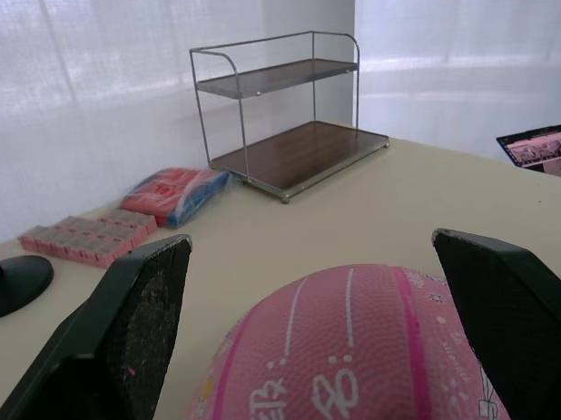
Question: Which one is more distant from the lens: the spot at pixel <93, 74> or the spot at pixel <87, 253>?
Answer: The spot at pixel <93, 74>.

Question: I need to know which of the spot at pixel <1, 10> and the spot at pixel <426, 355> is farther from the camera.
Answer: The spot at pixel <1, 10>.

Question: From this vantage point, how far off is the spot at pixel <66, 229> (meters)?
Answer: 0.481 metres.

Question: Is the spot at pixel <158, 224> in excess of 0.2 metres from the lens? Reply YES or NO.
Answer: YES.

Question: What is the depth value of the spot at pixel <93, 228> (meters)?
Answer: 0.481 metres.

